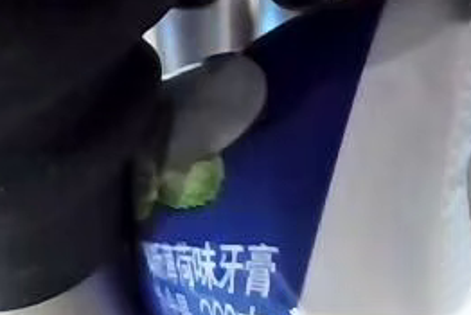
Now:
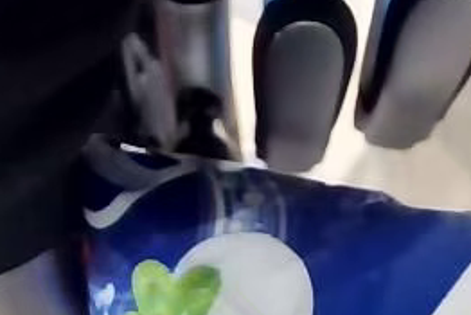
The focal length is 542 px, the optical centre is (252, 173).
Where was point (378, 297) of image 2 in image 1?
moved
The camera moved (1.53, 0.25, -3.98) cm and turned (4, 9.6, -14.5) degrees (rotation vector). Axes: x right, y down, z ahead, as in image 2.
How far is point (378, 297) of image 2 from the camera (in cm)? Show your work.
In image 1: it moved, so can't triangulate
Estimated depth ≈ 7.0 cm
